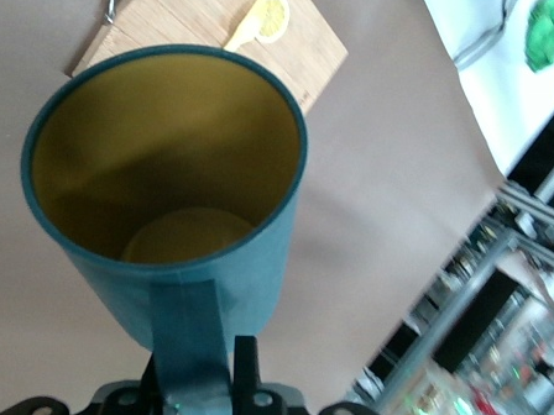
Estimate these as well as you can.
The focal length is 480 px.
Input: Distance of point (226,283) from the lens? Answer in a sentence.
Output: The range from the camera to point (226,283) is 0.123 meters.
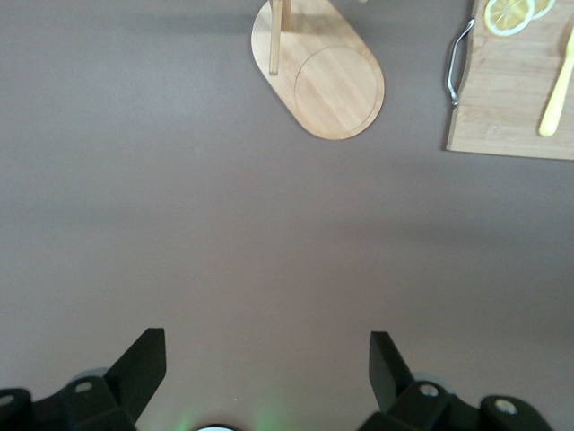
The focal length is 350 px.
Input: Distance of point (458,355) from the lens? Answer in a sentence.
Output: The range from the camera to point (458,355) is 0.620 meters.
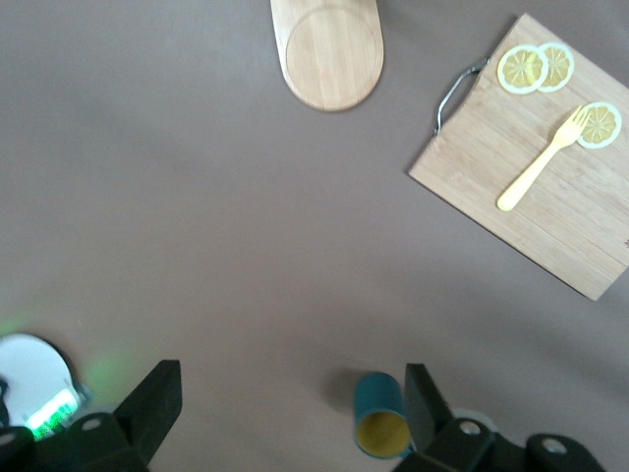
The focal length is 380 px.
Input: Distance of point (33,256) from the lens? Answer in a sentence.
Output: The range from the camera to point (33,256) is 0.607 meters.
